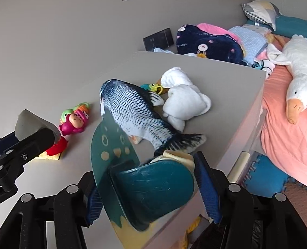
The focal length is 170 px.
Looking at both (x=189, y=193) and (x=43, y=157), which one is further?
(x=43, y=157)

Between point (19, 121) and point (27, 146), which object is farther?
point (19, 121)

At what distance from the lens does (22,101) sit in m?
0.398

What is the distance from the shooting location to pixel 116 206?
0.088 m

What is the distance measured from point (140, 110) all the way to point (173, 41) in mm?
628

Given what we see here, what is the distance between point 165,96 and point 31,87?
0.412 meters

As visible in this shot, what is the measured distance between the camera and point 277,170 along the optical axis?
2.677ft

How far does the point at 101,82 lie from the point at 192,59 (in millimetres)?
283

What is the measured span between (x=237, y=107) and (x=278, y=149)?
0.674 m

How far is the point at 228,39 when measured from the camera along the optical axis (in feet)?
1.821

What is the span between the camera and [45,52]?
397 mm

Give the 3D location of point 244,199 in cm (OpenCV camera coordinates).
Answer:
(4.4, 3.7, 6.7)

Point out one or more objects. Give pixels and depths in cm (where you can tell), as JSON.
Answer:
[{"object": "block", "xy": [29, 123], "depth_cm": 13.9}, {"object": "teal dustpan", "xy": [154, 189], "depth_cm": 9.5}, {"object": "goose plush", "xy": [297, 68]}]

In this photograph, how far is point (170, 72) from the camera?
29.2 cm

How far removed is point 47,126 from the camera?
5.28 inches

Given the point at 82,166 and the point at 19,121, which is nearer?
the point at 19,121

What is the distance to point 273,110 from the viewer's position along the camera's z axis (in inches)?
24.58

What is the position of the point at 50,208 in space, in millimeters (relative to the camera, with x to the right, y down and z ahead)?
(-52, 44, 65)
